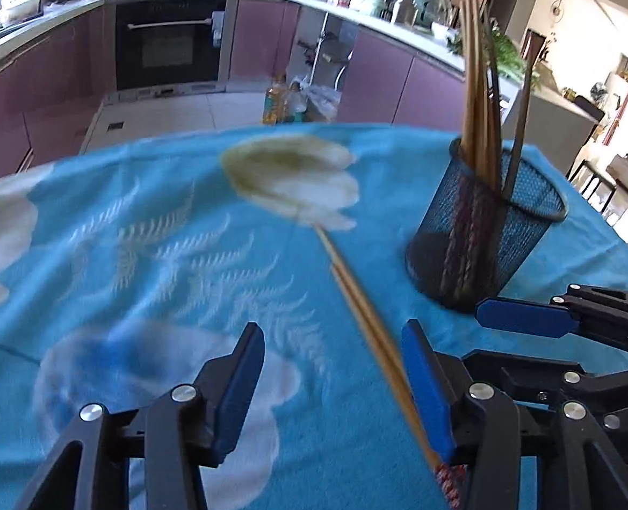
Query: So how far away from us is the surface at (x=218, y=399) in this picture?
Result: ~0.077 meters.
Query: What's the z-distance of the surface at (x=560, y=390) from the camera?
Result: ~0.090 meters.
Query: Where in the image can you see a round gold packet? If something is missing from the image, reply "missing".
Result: missing
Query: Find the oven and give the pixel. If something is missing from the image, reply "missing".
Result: (x=169, y=42)
